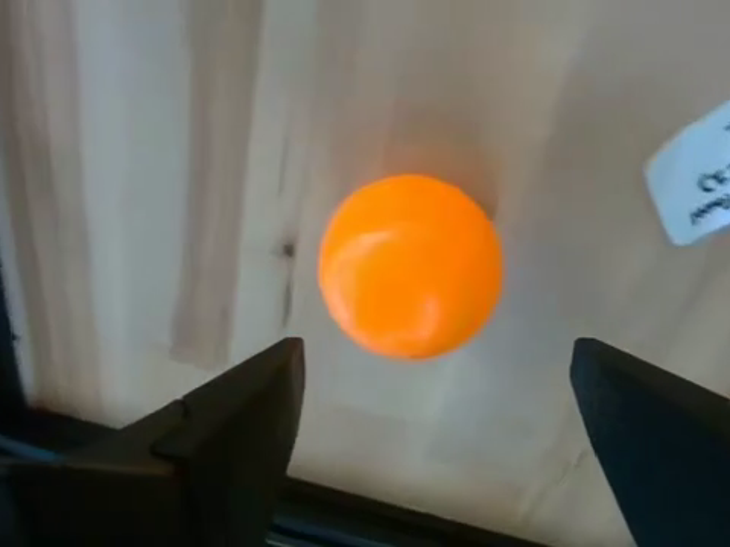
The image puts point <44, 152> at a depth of 17.6 cm.
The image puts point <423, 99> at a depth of 14.3 cm.
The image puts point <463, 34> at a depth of 13.3 cm.
